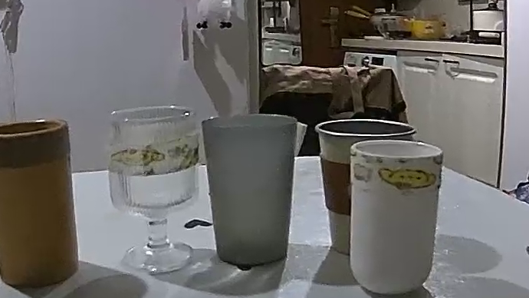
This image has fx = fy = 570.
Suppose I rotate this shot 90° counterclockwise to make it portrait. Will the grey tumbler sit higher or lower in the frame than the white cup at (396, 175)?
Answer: lower
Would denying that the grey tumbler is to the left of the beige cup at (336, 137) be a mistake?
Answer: yes
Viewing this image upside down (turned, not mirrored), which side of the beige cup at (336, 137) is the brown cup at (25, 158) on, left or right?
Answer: right
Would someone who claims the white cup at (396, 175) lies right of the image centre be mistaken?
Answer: no
